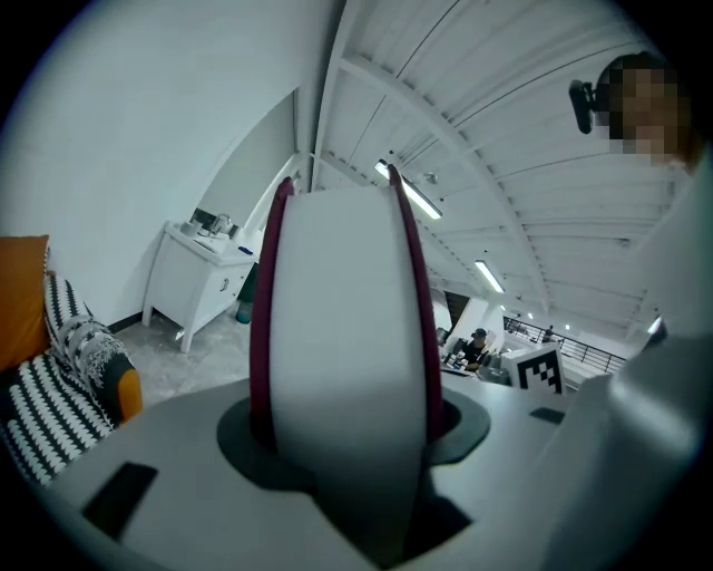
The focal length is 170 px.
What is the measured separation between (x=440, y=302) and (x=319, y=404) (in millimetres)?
5944

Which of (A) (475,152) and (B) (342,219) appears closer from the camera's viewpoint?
(B) (342,219)

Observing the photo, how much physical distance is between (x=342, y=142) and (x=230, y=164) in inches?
69.92

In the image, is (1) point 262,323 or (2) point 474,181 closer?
(1) point 262,323

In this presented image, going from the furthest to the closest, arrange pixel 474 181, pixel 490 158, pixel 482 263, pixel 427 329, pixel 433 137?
1. pixel 482 263
2. pixel 474 181
3. pixel 433 137
4. pixel 490 158
5. pixel 427 329

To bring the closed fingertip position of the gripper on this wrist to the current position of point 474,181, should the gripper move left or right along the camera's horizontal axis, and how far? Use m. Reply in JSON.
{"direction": "right", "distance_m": 1.418}

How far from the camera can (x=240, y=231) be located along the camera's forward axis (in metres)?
2.410

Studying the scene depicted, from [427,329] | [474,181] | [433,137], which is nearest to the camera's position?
[427,329]

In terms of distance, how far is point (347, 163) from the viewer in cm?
266.4

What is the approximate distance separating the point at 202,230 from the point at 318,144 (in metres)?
2.210

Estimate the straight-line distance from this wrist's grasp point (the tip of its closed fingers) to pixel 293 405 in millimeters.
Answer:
60

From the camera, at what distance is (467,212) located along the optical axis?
211.0 cm

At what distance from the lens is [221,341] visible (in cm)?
126.4

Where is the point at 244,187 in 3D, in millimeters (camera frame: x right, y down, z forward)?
(-1375, -1200, 1723)

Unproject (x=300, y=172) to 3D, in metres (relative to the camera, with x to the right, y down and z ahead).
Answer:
(-1.078, -2.232, 2.931)

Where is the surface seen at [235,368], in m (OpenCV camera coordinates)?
(-0.957, 0.693, 1.106)

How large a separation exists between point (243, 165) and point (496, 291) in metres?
5.684

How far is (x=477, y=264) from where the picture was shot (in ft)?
8.719

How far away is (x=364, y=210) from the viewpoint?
3.25 inches

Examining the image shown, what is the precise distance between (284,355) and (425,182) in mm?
2189

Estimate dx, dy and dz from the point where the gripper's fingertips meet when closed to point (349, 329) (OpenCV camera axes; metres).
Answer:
(-0.010, -0.034, -0.043)

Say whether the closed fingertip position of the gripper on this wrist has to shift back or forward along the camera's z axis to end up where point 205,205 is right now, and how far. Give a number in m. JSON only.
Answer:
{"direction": "forward", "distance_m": 1.101}

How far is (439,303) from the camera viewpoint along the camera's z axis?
5204 mm

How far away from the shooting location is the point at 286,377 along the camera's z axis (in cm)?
6.3

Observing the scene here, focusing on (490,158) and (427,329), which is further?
(490,158)

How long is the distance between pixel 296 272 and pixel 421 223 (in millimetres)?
3644

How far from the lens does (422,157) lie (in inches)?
68.01
